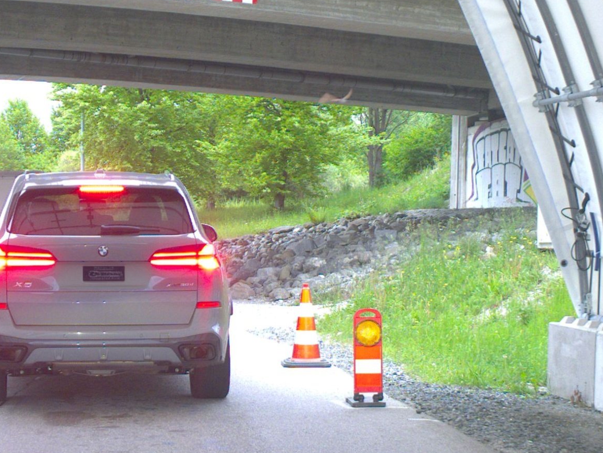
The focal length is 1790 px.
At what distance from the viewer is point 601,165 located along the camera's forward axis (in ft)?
47.1

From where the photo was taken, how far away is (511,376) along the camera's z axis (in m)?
16.0

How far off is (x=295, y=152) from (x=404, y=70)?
15291mm

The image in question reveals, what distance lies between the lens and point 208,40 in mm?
34720

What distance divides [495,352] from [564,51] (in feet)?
14.5

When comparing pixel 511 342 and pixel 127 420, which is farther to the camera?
pixel 511 342

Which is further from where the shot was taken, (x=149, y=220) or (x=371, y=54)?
(x=371, y=54)

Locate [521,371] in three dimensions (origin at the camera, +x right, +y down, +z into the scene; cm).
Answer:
(205, 134, 1675)

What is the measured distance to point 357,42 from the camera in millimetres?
36862

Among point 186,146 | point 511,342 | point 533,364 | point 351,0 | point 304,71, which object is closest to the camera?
point 533,364

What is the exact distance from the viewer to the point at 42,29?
32553mm

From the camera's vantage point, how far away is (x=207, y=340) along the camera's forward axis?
41.9ft

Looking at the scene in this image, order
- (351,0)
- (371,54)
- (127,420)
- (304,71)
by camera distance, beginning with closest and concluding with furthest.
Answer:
1. (127,420)
2. (351,0)
3. (371,54)
4. (304,71)

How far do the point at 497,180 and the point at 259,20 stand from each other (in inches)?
489

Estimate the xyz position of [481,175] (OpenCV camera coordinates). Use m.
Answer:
(4.77, -1.33, 47.40)

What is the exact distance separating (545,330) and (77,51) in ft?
72.2

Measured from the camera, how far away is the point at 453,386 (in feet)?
49.9

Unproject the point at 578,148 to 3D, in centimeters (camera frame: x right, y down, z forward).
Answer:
(227, -63, 1471)

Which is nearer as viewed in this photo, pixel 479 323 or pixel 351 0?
pixel 479 323

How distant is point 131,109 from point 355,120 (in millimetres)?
6899

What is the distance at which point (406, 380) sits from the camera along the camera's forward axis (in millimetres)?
15666

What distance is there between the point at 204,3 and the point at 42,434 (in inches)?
703

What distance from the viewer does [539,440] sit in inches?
464
